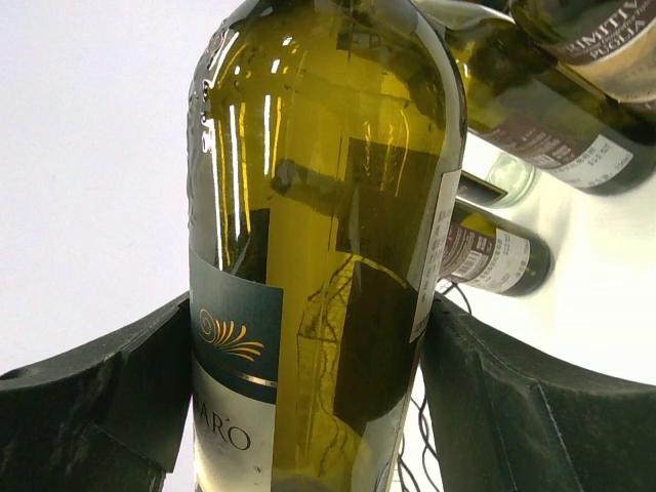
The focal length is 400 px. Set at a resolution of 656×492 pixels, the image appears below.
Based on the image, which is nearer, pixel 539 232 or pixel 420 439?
pixel 539 232

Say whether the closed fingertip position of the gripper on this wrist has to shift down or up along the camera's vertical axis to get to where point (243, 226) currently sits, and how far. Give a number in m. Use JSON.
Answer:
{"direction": "up", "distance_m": 0.024}

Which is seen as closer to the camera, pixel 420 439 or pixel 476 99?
pixel 476 99

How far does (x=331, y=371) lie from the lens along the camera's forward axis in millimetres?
97

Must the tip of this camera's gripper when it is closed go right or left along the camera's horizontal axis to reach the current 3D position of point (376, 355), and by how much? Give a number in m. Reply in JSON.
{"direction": "right", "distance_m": 0.018}

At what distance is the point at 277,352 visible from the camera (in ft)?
0.310

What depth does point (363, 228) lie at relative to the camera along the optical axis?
88mm

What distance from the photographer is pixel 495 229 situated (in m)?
0.362

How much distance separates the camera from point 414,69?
84 millimetres

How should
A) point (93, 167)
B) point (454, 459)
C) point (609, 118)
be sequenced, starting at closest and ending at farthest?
point (454, 459)
point (609, 118)
point (93, 167)

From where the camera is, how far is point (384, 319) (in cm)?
9.7

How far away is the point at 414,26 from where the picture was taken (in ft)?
0.280

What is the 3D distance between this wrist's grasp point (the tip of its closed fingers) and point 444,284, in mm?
402

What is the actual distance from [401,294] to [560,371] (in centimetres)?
3.7

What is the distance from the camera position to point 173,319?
0.395 feet

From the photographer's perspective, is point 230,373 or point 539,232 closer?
point 230,373

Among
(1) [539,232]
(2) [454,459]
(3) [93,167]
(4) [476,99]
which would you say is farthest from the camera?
(3) [93,167]

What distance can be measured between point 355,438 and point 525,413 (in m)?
0.051

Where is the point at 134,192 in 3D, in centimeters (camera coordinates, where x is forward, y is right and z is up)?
(61.6, -30.2, 9.1)

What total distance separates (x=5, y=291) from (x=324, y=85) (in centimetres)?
65.6

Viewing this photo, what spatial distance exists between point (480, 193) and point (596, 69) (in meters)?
0.189

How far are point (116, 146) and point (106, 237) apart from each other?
13.9cm

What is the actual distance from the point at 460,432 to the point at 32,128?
67.9cm

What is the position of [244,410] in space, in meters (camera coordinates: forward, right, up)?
(0.100, -0.022, -0.040)

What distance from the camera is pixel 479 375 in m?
0.089

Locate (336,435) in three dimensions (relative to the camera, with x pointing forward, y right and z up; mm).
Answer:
(103, 2, -48)

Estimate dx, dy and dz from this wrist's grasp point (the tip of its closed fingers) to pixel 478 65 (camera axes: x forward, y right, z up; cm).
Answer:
(11.2, 10.3, 14.1)
